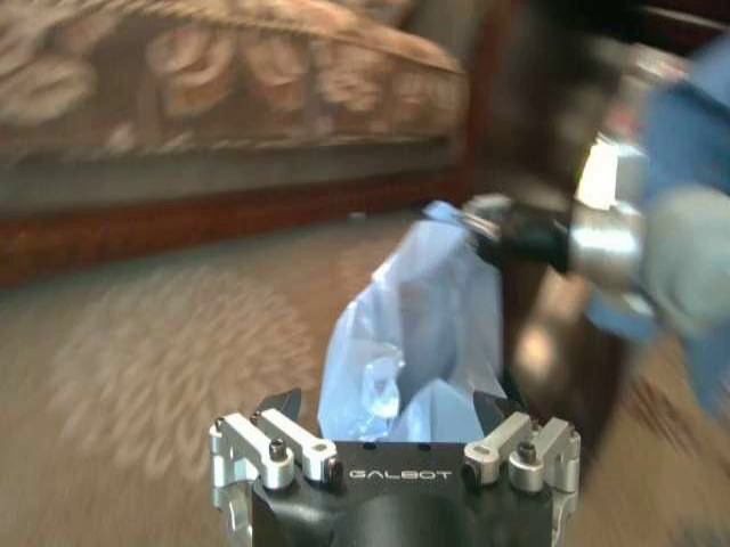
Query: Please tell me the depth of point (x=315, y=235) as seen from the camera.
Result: about 115.5 cm
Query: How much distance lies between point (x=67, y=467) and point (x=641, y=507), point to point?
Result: about 97.5 cm
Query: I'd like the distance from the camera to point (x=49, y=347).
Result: about 62.4 cm
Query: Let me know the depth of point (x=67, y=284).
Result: about 73.1 cm
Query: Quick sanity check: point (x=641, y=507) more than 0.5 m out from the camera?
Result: yes
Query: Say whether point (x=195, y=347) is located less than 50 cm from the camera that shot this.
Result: no
